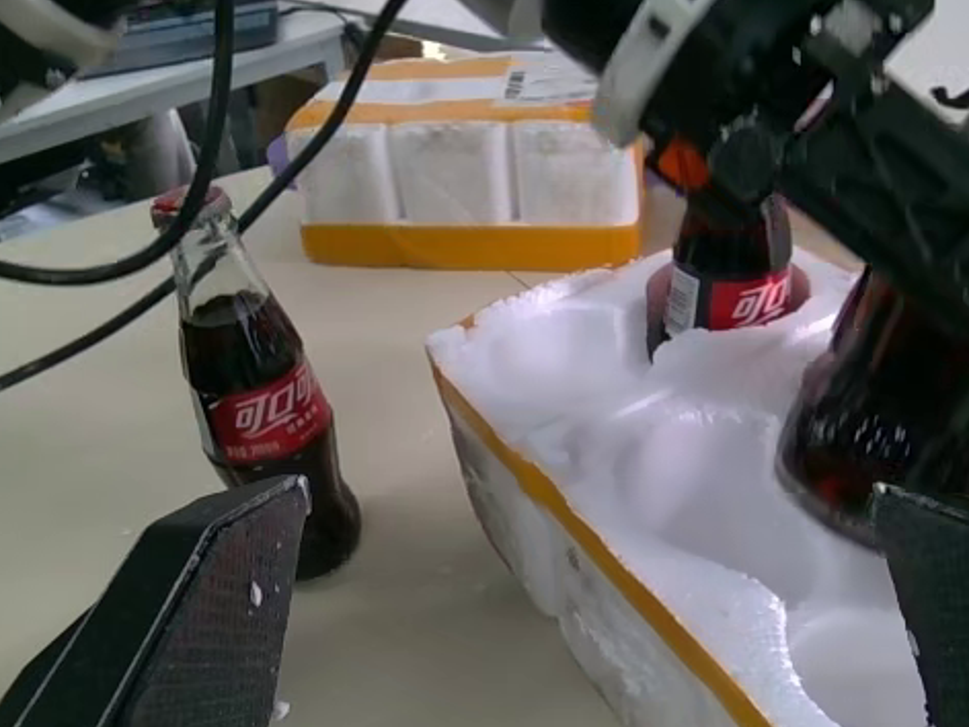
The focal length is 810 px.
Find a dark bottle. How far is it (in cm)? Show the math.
Pixel: (727, 280)
Edges: (653, 278), (792, 242)
Span in pixels = sqrt((792 - 653)^2 + (278 - 242)^2) = 144 px
Actual span ≈ 6.0 cm
Depth = focal length * actual span / span in pixels = 810 * 6.0 / 144 = 33.8 cm
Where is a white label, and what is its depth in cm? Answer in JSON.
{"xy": [686, 290], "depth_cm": 33.3}
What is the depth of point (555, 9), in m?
0.188
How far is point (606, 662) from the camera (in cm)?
28.0
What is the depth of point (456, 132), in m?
0.522
